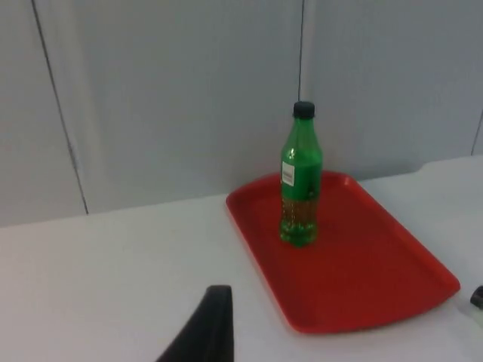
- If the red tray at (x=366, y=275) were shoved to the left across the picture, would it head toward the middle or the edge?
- The middle.
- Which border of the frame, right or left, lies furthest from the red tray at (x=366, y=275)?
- Left.
